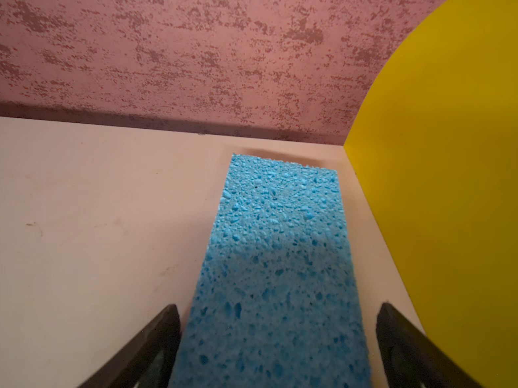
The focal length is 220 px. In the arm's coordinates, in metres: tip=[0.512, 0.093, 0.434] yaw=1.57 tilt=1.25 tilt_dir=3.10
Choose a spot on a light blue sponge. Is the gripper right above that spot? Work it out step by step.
Light blue sponge: at (273, 337)
Where the gripper would land: (272, 319)
Offset right in the image ≈ -0.001 m
Offset up in the image ≈ -0.008 m
Image right, in the arm's axes = (cos(yaw), sin(yaw)) = (cos(1.57), sin(1.57)) = (0.001, 1.000)
Image up, in the arm's axes = (-sin(yaw), cos(yaw)) = (-1.000, 0.001)
Move = offset right × image right + offset up × image up = -0.001 × (0.001, 1.000) + (-0.008) × (-1.000, 0.001) = (0.008, -0.001) m
Goal = tip + move = (0.512, 0.093) + (0.008, -0.001) = (0.520, 0.092) m
Length of the move = √(0.008² + (-0.001)²) = 0.008 m
Lined up (within 0.02 m)? 0.008 < 0.02, so yes
